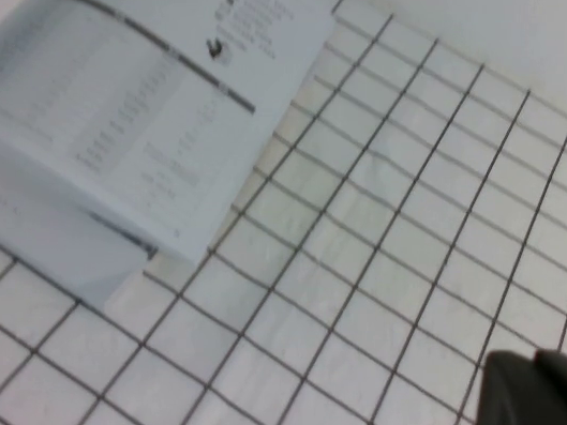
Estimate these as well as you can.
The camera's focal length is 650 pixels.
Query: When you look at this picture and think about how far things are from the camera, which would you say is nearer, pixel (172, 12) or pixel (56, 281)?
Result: pixel (56, 281)
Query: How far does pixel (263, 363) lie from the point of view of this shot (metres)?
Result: roughly 0.412 m
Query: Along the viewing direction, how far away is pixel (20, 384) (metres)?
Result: roughly 0.372 m
